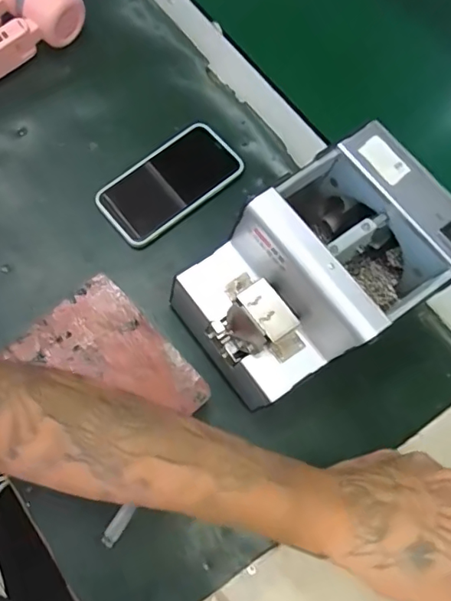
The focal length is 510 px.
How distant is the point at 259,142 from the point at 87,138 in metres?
0.18

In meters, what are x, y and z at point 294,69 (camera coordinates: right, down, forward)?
(0.131, -0.479, 1.085)

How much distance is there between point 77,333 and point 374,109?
1017 millimetres

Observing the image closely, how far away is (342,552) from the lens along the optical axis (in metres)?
0.34

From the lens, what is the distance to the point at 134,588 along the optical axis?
0.41m

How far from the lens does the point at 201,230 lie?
508mm

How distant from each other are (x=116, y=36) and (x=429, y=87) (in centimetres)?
85.2

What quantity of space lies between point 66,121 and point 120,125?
0.189ft

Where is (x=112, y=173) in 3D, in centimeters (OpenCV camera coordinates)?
(-11.9, -13.2, 50.7)

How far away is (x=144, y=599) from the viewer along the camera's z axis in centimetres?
41.0

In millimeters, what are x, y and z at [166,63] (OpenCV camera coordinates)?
(-68, -262, 550)

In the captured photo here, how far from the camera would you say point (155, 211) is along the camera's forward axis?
501mm

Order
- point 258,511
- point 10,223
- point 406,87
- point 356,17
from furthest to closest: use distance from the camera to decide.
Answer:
point 406,87
point 356,17
point 10,223
point 258,511

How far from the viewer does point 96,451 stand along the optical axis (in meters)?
0.30

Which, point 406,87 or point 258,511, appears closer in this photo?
point 258,511

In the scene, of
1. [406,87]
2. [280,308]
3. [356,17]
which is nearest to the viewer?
[280,308]

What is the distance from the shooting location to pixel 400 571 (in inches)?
13.46

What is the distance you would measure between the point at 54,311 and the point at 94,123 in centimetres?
22.2

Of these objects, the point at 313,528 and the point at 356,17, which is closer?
the point at 313,528

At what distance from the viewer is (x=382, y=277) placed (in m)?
0.44

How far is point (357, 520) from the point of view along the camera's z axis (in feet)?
1.11

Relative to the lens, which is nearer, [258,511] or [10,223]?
[258,511]

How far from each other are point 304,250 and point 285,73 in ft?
2.78
